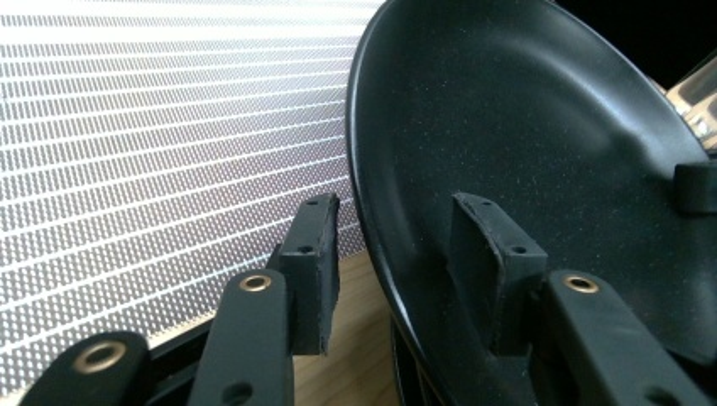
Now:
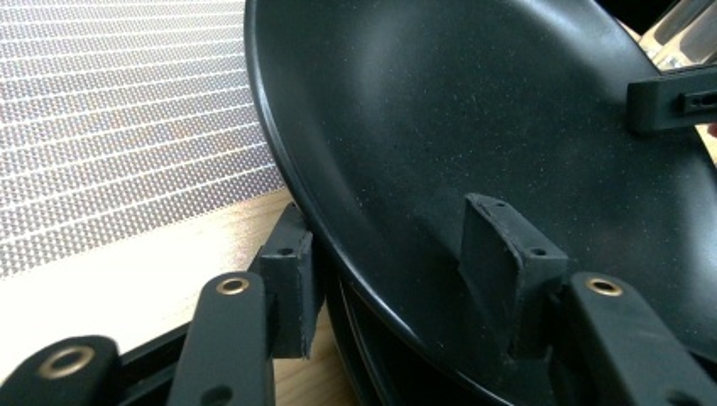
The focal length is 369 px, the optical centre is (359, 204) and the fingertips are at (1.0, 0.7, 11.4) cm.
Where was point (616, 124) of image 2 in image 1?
[662, 202]
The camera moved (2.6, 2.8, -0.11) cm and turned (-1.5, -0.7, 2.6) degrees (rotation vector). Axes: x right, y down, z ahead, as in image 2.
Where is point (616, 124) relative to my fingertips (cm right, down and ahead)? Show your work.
In image 1: (662, 202)
Lens distortion: small
Without the rotation = (662, 202) rotated by (1.5, 0.7, -2.6) degrees = (669, 178)
Parallax in y = 178 - 124 = 54 px
Pixels from centre = 178 - 204 = -26 px
Depth = (focal length * move down - pixels from centre * move ahead) / parallax = (369 * 2.8 - (-26) * (-0.11)) / 54 = (1033.2 - 2.86) / 54 = 1030.34 / 54 = 19.1 cm
Right of the camera = (x - centre x) * depth / focal length = (616 - 359) * 19.1 / 369 = 13.3 cm
Down from the camera = (y - centre y) * depth / focal length = (124 - 204) * 19.1 / 369 = -4.1 cm
Offset = (right, down, depth) - fingertips = (13.3, -4.1, 19.1) - (1.0, 0.7, 11.4) = (12.3, -4.8, 7.7) cm
Between the fingers? no
